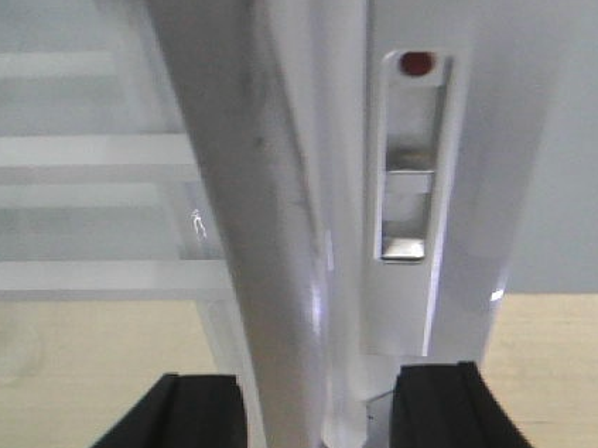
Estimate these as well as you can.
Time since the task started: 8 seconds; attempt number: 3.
### The spot at pixel (383,438) and the point seen at (255,209): distance? [centimetres] Reply in plain English.
The point seen at (255,209) lies at a distance from the spot at pixel (383,438) of about 14.3 cm.

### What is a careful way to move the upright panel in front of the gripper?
Move it slowly and gently so the gripper doesn't scrape its edge.

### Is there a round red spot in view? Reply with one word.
Yes

### Estimate the real-world distance between the spot at pixel (492,314) and the spot at pixel (192,404). [centimetres] Reply in plain English.
The spot at pixel (492,314) and the spot at pixel (192,404) are 10.8 cm apart.

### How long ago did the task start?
The task started 8 seconds ago.

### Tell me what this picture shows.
A close view of pale metal-looking furniture with upright edges and a recessed plate, above a tan floor, with two black gripper tips at the bottom.

### Report the depth value at the point seen at (255,209). [centimetres] Reply in plain English.
The distance from the camera to the point seen at (255,209) comes out to 13.8 cm.

